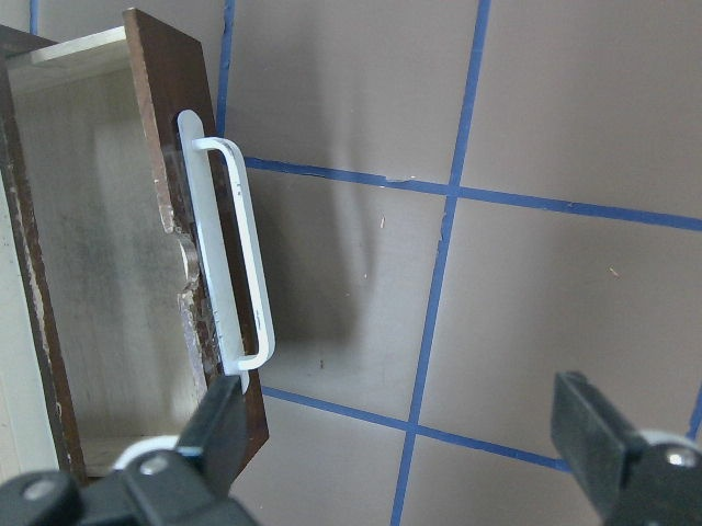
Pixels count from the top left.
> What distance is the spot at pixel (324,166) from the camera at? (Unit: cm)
Somewhere near 48.7 centimetres.
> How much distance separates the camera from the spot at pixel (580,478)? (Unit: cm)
12.7 centimetres, roughly.
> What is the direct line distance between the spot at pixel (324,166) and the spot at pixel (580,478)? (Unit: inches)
My estimate is 15.7 inches.
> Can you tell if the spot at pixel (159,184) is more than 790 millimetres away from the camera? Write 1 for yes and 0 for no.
0
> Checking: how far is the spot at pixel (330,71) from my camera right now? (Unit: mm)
471 millimetres, roughly.
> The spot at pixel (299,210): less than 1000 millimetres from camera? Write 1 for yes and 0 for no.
1
